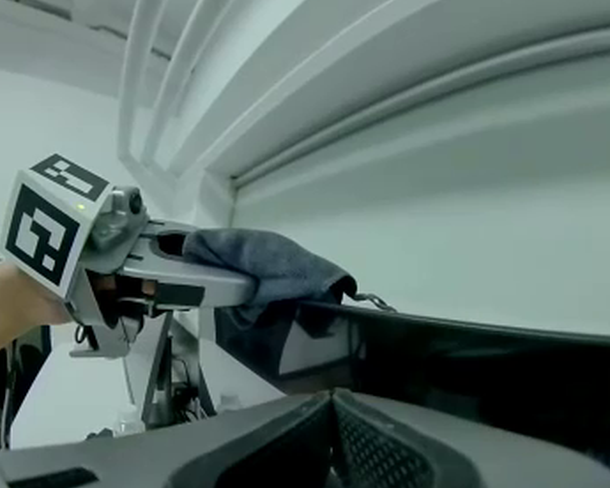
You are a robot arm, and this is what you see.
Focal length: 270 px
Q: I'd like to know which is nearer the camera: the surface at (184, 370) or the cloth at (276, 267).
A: cloth at (276, 267)
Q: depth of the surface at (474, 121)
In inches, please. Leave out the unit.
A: 19.9
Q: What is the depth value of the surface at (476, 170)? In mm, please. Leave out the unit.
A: 491
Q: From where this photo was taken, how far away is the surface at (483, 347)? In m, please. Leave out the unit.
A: 0.102
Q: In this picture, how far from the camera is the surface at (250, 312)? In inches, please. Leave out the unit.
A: 8.8
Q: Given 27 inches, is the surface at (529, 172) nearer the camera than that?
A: Yes
